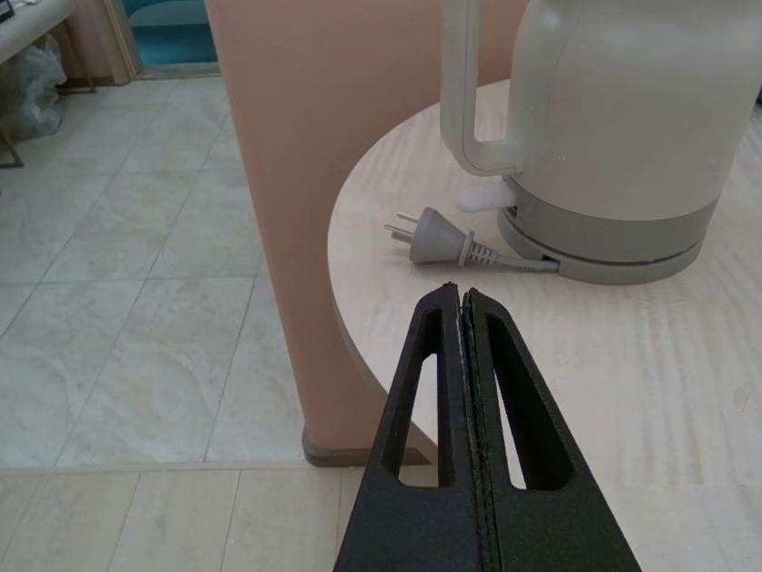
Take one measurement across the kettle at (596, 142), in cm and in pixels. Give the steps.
True size ≈ 17.0 cm
Edges: (444, 142), (739, 142)
Size in the image = 739 - 444 = 295 px
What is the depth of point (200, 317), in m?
1.526
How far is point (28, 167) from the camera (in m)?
2.119
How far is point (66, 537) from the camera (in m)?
1.109
